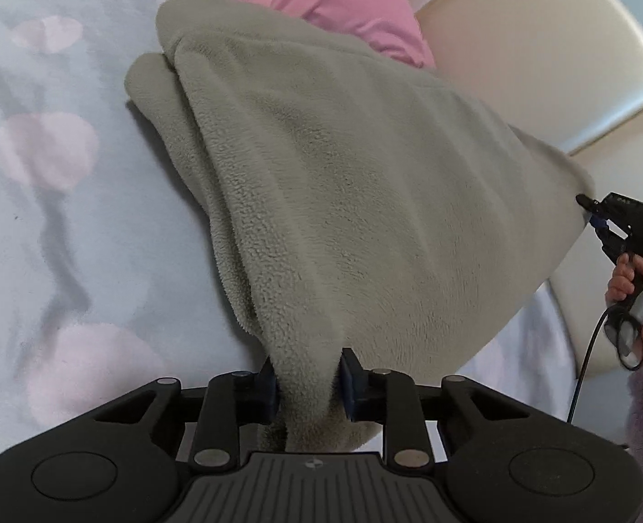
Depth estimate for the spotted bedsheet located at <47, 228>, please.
4.9 inches
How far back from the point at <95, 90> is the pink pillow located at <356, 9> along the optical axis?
9.1 inches
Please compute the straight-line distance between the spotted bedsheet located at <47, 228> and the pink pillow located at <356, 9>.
19.5 inches
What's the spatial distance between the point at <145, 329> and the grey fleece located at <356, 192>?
5.0 inches
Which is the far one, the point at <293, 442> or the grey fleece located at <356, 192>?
the grey fleece located at <356, 192>
